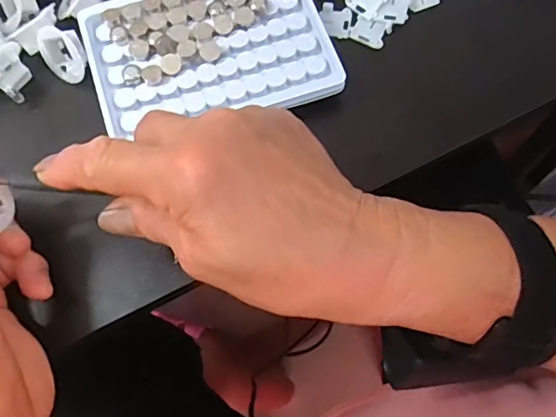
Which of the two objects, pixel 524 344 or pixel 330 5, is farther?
pixel 330 5

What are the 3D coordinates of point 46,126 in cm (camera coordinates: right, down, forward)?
(-13.4, -4.7, 31.8)

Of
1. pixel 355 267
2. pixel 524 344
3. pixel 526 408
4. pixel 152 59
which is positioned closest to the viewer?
pixel 355 267

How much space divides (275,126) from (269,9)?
0.119m

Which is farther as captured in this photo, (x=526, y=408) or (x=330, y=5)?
(x=330, y=5)

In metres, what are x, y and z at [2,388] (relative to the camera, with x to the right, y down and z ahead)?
(-0.106, 0.070, 0.214)

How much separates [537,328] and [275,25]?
8.22 inches

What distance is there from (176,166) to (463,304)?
0.410 ft

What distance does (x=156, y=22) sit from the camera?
1.015 ft

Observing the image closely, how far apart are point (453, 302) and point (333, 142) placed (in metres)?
0.133

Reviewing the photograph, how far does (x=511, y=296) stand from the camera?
0.220m

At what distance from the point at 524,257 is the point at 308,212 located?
0.099 metres

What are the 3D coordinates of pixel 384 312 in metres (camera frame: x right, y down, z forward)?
(0.043, 0.042, 0.217)

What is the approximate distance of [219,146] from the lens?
0.647 feet

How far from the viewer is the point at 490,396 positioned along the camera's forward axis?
30.4cm

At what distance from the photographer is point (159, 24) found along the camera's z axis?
0.309 m

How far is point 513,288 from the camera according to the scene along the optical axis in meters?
0.219

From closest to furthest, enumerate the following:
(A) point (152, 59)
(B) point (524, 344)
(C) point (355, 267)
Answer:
(C) point (355, 267)
(B) point (524, 344)
(A) point (152, 59)

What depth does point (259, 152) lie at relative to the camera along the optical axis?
0.687 feet

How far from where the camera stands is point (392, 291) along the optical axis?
212mm

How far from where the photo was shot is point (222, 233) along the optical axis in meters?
0.195
